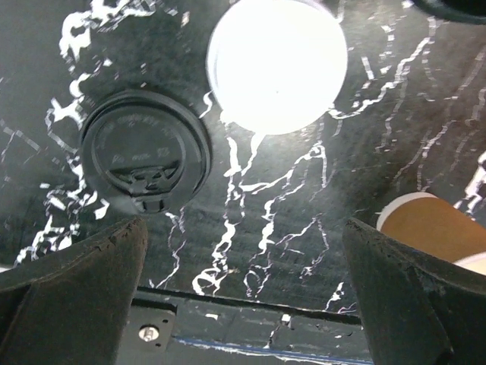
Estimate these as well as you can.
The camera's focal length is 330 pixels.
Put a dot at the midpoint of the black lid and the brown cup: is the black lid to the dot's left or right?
left
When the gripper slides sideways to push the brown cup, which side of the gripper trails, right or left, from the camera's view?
left
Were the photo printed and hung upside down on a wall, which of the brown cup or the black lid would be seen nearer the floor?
the black lid
